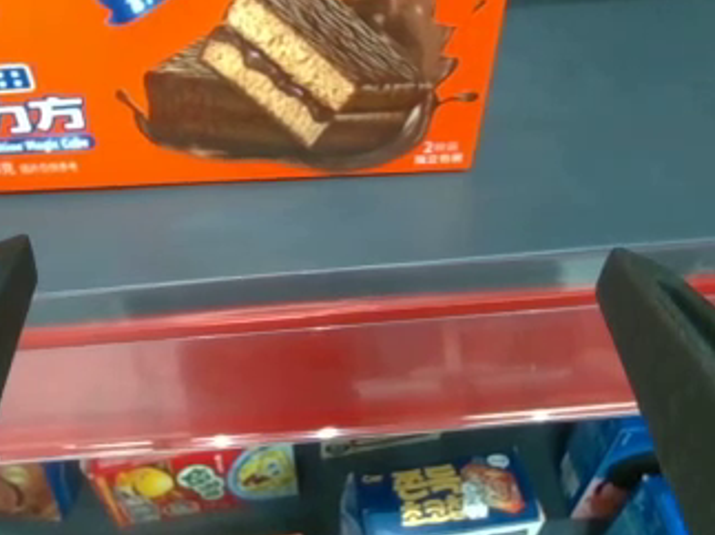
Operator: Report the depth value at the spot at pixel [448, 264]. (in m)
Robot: I'd estimate 0.189 m.
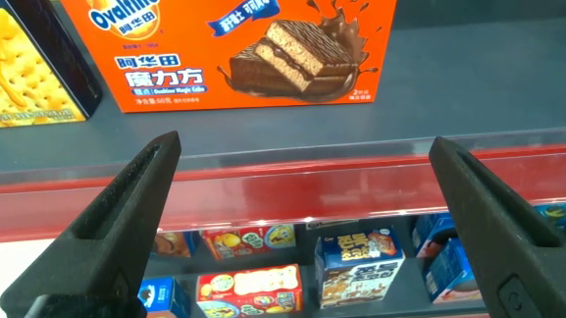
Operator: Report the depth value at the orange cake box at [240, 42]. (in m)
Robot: I'd estimate 0.176 m.
